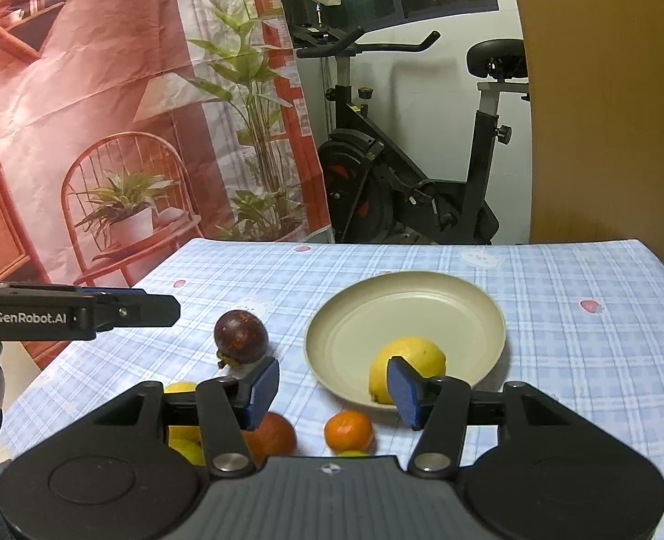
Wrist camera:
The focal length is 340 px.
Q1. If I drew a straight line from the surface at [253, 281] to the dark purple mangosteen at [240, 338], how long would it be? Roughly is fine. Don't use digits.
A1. twenty centimetres

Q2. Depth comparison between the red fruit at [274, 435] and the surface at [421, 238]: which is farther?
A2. the surface at [421, 238]

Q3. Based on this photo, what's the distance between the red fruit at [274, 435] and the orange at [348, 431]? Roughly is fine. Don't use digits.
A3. five centimetres

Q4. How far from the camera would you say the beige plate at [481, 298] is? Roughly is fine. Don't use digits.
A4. thirty-three centimetres

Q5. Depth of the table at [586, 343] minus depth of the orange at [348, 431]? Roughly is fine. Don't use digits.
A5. four centimetres

